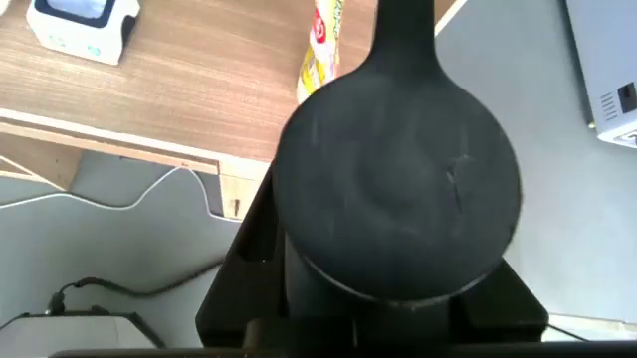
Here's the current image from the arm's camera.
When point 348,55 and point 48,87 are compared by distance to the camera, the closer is point 48,87.
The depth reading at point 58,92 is 413 mm.
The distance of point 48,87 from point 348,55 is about 424 mm.
